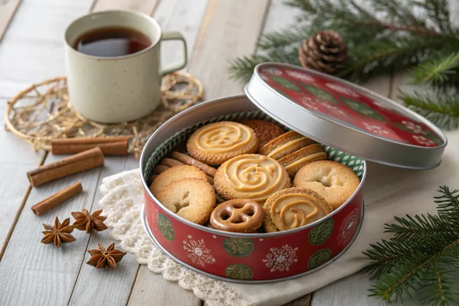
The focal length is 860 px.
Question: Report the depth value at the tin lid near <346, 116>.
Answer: 76.1 centimetres

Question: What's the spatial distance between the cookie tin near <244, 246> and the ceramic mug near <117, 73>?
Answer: 24.8 centimetres

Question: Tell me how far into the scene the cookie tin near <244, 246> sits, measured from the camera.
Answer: 67.3 centimetres

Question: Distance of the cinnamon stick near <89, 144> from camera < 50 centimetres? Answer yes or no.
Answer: no

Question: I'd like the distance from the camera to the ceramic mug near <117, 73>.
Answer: 83.1 centimetres

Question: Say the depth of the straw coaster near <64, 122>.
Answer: 87.4 centimetres

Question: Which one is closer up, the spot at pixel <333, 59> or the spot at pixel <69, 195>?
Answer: the spot at pixel <69, 195>

